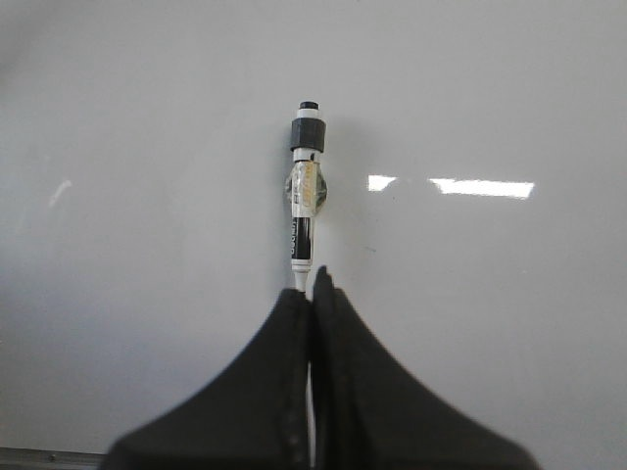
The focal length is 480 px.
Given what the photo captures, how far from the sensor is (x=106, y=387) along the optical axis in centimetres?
35.3

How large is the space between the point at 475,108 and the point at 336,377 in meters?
0.308

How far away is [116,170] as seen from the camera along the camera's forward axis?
356 millimetres

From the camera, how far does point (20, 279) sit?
35.5 centimetres

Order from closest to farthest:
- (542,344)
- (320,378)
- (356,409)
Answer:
(356,409) → (320,378) → (542,344)

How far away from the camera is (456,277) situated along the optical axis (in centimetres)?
34.7

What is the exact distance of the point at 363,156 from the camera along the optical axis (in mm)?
352

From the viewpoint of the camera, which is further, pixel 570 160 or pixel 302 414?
pixel 570 160

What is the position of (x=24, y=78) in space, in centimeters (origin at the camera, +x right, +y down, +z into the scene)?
(-21.5, -10.0, 35.9)

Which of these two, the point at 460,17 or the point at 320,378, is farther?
the point at 460,17

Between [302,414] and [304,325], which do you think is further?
[304,325]

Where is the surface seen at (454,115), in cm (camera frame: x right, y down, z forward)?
(10.2, -7.1, 35.0)

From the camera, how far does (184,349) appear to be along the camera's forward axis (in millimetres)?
352

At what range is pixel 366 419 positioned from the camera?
6.6 centimetres

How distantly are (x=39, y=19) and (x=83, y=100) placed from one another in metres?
0.070

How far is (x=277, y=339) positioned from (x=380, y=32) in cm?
30.7

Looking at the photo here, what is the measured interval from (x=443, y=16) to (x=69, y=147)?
291 millimetres

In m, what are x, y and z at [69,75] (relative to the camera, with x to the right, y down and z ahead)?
(-0.182, -0.102, 0.359)

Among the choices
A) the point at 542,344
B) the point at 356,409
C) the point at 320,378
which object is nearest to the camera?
the point at 356,409

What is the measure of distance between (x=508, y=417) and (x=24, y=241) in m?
0.372

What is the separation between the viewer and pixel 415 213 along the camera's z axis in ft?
1.146

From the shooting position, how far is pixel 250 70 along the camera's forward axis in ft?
1.169

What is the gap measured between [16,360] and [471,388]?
33.0 cm
